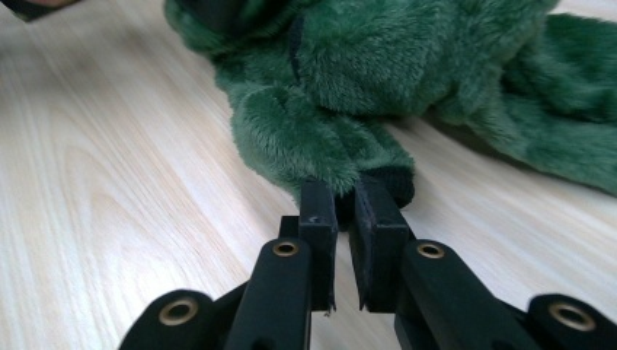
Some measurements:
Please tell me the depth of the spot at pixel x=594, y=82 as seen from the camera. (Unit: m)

Around 0.142 m.

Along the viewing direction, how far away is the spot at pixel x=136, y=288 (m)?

Around 0.132 m.

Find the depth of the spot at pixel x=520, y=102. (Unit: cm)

Around 15.0 cm.

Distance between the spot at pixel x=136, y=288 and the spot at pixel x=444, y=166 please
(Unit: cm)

Around 14.4 cm.

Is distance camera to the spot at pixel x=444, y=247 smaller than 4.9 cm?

No.

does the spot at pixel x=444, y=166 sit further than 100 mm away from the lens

Yes.

